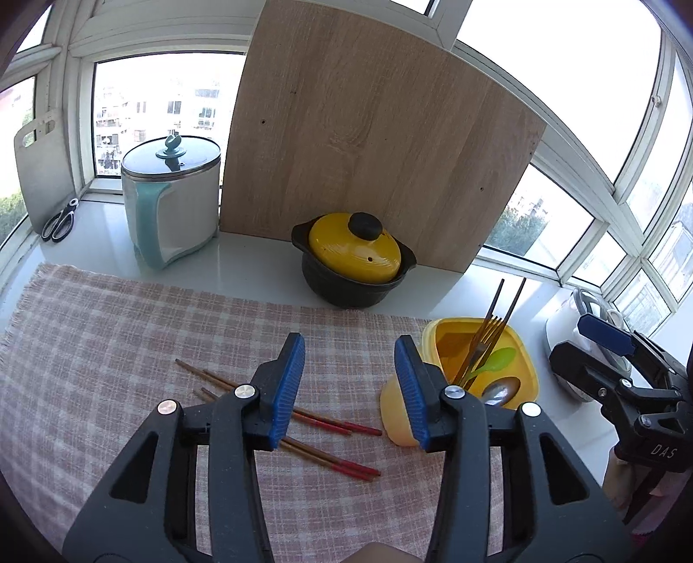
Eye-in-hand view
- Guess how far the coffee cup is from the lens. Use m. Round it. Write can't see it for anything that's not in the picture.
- can't see it
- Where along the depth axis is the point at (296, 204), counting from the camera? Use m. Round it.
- 0.44 metres.
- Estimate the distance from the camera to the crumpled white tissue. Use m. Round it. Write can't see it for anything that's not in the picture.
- can't see it
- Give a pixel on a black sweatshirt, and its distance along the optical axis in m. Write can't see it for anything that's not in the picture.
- can't see it
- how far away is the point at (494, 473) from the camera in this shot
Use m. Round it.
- 0.26 metres.
